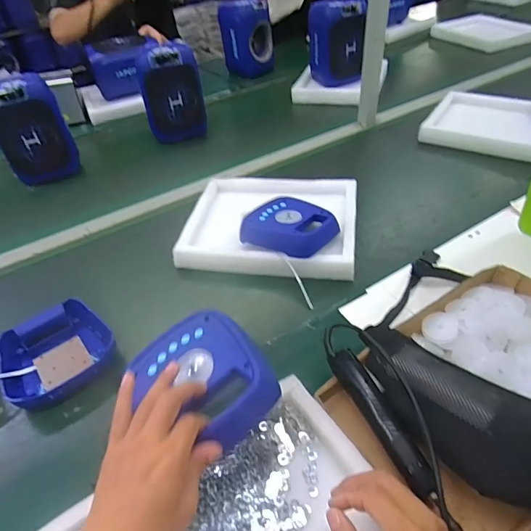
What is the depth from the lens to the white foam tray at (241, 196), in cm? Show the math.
Edge pixels: (172, 248), (355, 254)
Physical size across the line of sight: about 39.0 cm
Apparent size = sqrt((355 - 172)^2 + (254 - 248)^2) = 183 px
Focal length: about 410 px
Distance from the camera = focal length * physical size / apparent size = 410 * 39.0 / 183 = 87.4 cm
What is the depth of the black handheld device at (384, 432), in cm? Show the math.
Edge pixels: (336, 352), (435, 497)
Physical size across the line of sight: about 22.5 cm
Apparent size = sqrt((435 - 336)^2 + (497 - 352)^2) = 176 px
Distance from the camera = focal length * physical size / apparent size = 410 * 22.5 / 176 = 52.4 cm
